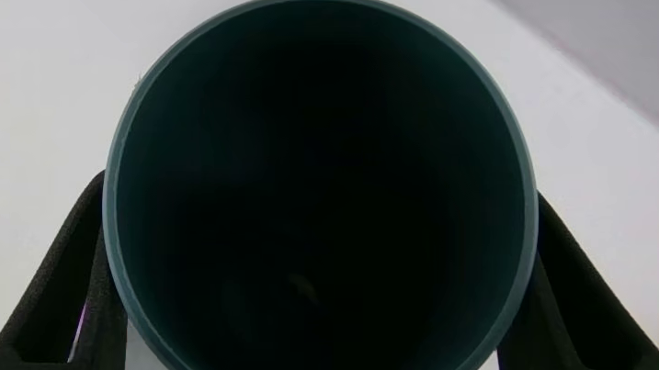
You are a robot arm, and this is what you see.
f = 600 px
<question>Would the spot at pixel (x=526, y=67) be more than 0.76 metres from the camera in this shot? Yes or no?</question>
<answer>no</answer>
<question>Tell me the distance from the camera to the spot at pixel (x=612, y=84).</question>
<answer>0.403 metres</answer>
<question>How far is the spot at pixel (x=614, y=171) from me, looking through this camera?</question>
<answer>0.384 metres</answer>
